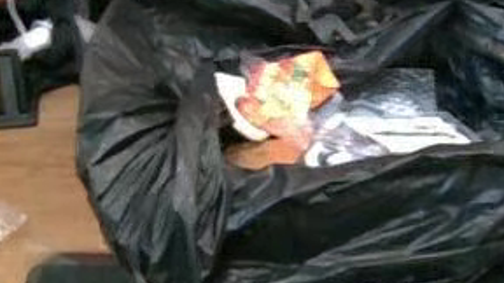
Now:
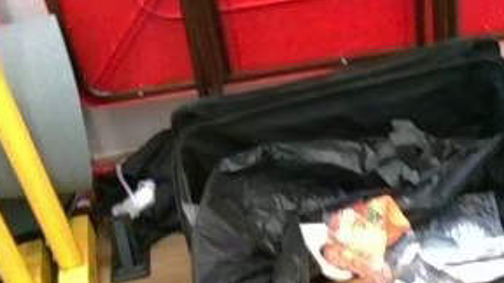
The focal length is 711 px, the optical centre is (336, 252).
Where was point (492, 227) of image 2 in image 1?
[426, 106]
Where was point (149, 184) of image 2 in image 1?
[46, 24]
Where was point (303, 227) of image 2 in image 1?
[218, 76]
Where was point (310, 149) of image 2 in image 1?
out of view
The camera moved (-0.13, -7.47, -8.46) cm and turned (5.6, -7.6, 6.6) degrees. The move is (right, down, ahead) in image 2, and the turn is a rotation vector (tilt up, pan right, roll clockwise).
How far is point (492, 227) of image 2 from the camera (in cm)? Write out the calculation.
Match in image 1: (426, 106)
Lens distortion: small
Corrected for the turn = (426, 106) rotated by (-5.6, 7.6, -6.6) degrees = (508, 160)
Disparity in y = 160 − 227 = -67 px
Pixels from centre = 160 − 252 = -92 px
Depth = (focal length × move down − pixels from centre × move ahead) ÷ disparity = (711 × (-7.47) − (-92) × (-8.46)) ÷ (-67) = (-5311.17 − 778.32) ÷ (-67) = -6089.49 ÷ (-67) = 90.9 cm
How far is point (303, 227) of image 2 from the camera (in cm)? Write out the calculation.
Match in image 1: (218, 76)
Lens distortion: small
Corrected for the turn = (218, 76) rotated by (-5.6, 7.6, -6.6) degrees = (300, 159)
Disparity in y = 159 − 227 = -68 px
Pixels from centre = 159 − 252 = -93 px
Depth = (focal length × move down − pixels from centre × move ahead) ÷ disparity = (711 × (-7.47) − (-93) × (-8.46)) ÷ (-68) = (-5311.17 − 786.78) ÷ (-68) = -6097.95 ÷ (-68) = 89.7 cm
